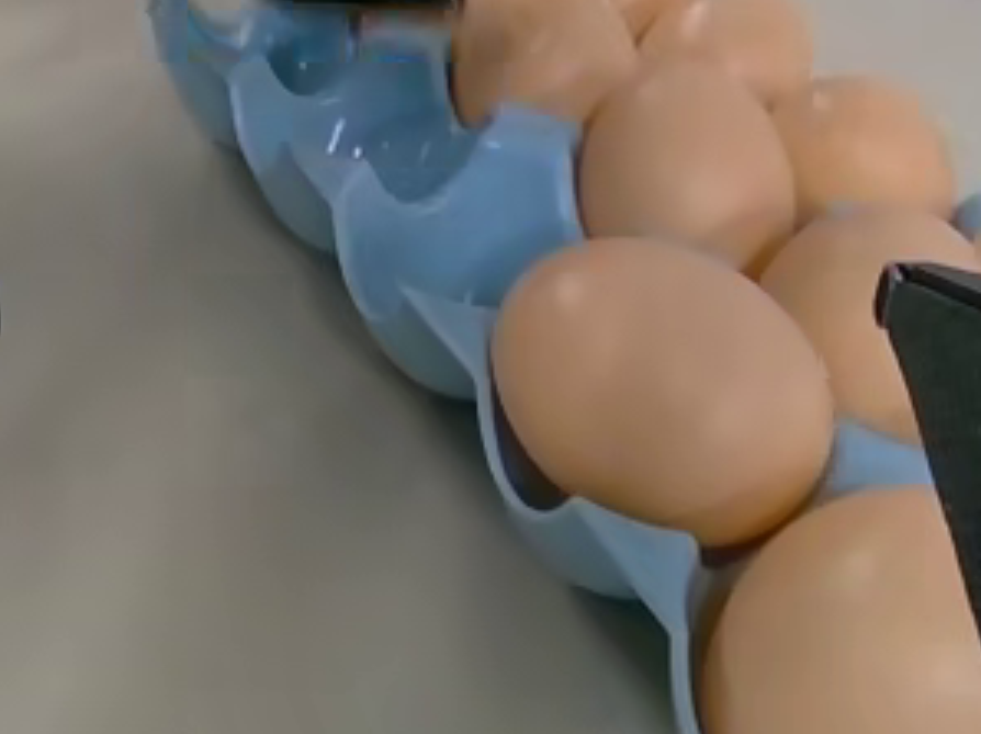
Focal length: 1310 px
Input: If I add a logo on one half, which half makes it overlap the smooth tan egg at (656, 383), left or right?
Output: right
Input: Turned upside down by a half turn, would the image show the smooth tan egg at (656, 383) in its left half?
Output: yes
